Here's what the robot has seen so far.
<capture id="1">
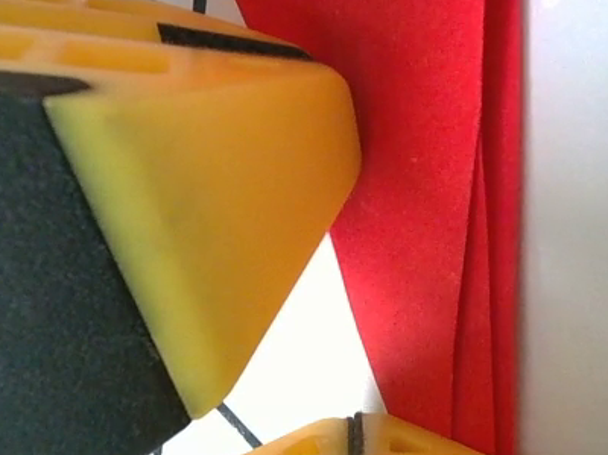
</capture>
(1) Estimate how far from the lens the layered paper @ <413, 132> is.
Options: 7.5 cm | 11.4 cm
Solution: 7.5 cm
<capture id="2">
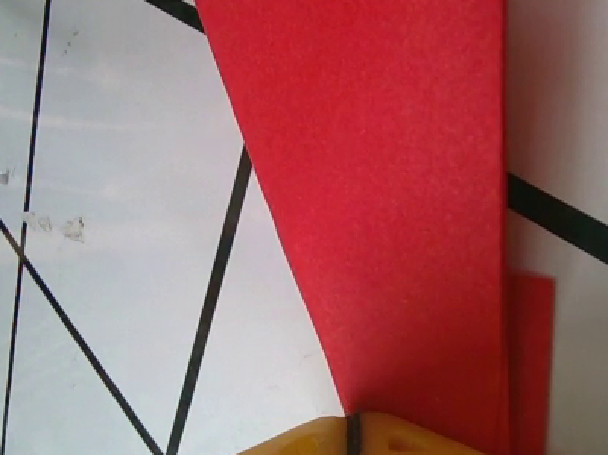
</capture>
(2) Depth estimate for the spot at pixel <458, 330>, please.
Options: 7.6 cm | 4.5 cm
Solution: 7.6 cm
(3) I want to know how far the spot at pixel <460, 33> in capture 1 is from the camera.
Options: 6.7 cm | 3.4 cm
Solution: 6.7 cm
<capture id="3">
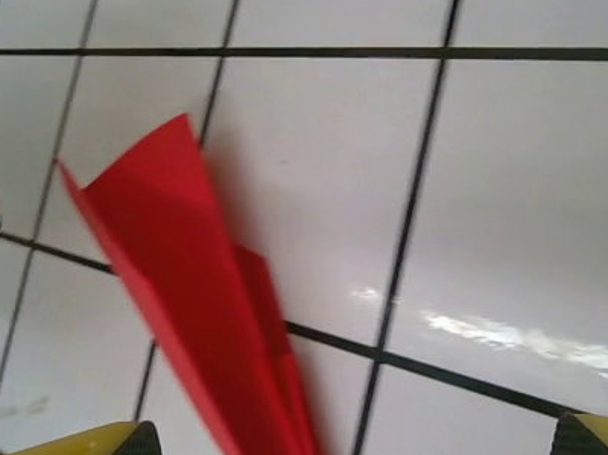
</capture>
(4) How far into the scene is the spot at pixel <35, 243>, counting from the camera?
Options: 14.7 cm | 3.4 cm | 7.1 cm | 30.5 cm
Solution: 30.5 cm
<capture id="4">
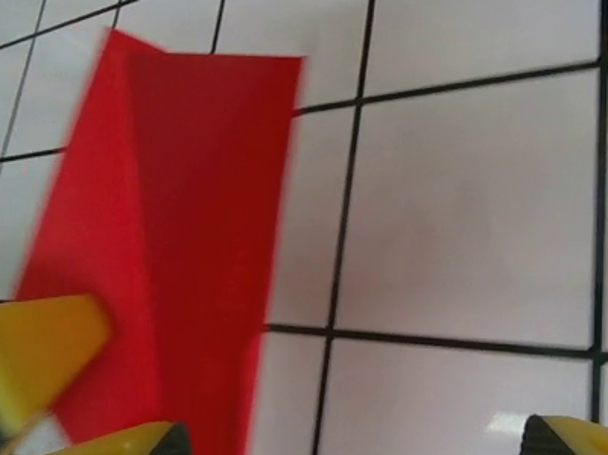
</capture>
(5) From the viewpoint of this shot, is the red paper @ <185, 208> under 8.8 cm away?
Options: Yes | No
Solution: No
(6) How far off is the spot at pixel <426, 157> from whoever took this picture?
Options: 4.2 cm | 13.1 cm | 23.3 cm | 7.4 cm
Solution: 23.3 cm
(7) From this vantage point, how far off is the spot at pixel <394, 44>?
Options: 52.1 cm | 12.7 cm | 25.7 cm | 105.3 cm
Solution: 25.7 cm
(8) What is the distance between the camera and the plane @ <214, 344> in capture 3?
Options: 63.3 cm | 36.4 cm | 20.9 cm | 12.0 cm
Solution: 20.9 cm
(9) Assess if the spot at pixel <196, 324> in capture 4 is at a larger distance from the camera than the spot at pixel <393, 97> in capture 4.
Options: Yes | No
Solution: No
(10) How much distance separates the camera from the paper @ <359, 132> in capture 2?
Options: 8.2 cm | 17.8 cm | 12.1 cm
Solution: 8.2 cm
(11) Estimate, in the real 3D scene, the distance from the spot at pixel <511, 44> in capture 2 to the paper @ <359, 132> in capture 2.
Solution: 2.3 cm.
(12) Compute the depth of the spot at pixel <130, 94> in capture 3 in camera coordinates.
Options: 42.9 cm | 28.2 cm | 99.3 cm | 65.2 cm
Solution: 28.2 cm
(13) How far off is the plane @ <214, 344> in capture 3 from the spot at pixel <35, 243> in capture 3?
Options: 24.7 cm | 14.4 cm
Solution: 14.4 cm
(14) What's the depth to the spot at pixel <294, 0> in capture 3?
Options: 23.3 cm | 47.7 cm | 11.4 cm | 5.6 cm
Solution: 23.3 cm
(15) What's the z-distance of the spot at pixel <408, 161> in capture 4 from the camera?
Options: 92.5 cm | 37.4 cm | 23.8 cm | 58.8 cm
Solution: 23.8 cm
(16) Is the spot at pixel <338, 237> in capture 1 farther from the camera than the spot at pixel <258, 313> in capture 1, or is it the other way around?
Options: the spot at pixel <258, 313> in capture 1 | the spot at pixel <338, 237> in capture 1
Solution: the spot at pixel <338, 237> in capture 1
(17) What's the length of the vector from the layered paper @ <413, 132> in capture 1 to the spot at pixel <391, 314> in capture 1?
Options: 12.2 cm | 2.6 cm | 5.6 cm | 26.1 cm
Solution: 2.6 cm
